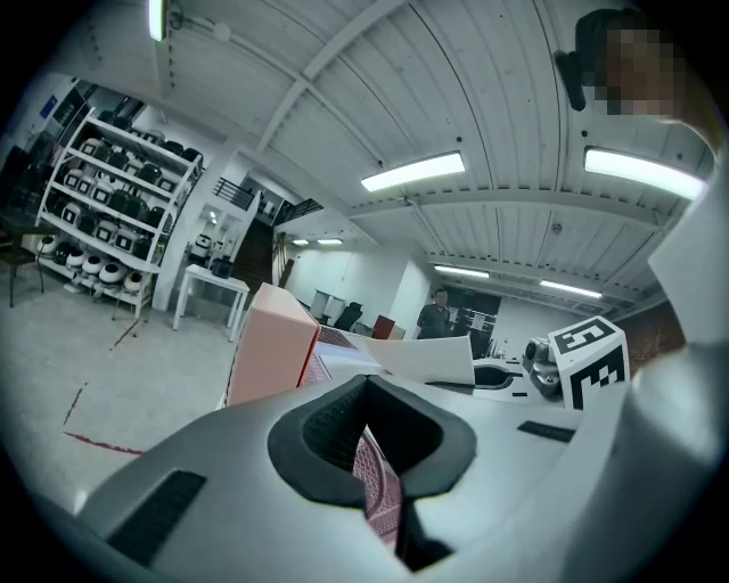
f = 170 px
What's the depth of the spot at pixel (x=450, y=224) in this frame? No need to be exact. Tell me briefly.
From where the picture was taken, the spot at pixel (x=450, y=224) is about 266cm away.
please estimate depth for the spot at pixel (x=404, y=277)
No need to be exact. Tell me briefly.
The camera is separated from the spot at pixel (x=404, y=277) by 363cm.
Camera distance of the spot at pixel (x=445, y=252)? No need to be exact. Tell me briefly.
From the lens, the spot at pixel (x=445, y=252) is about 365cm away.
Is distance camera to the spot at pixel (x=300, y=232) smaller than 300cm? Return a boolean.
false
